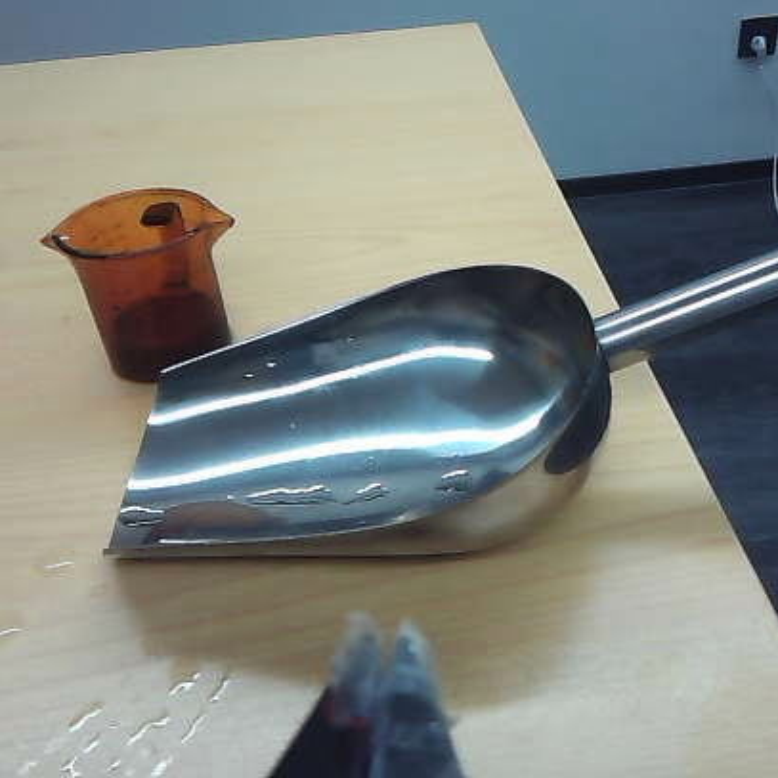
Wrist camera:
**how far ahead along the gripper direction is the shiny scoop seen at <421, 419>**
Around 17.3 centimetres.

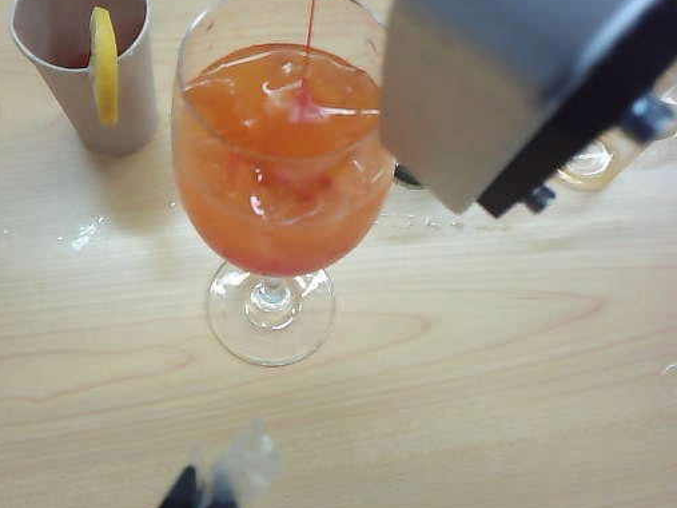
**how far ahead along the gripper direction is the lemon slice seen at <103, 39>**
Around 22.2 centimetres.

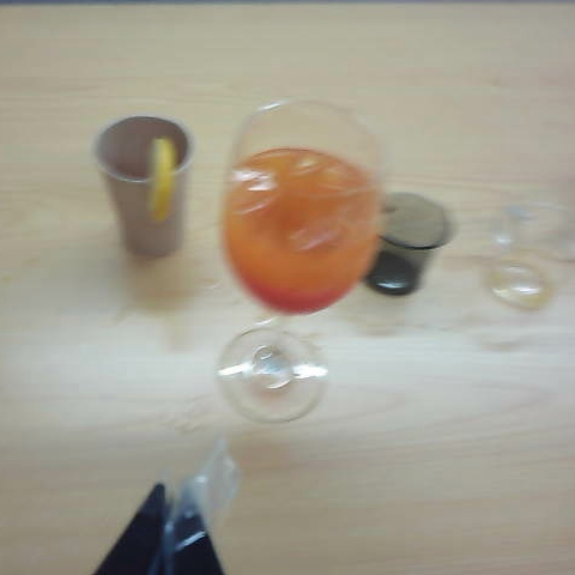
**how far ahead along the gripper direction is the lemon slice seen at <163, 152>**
Around 27.8 centimetres.

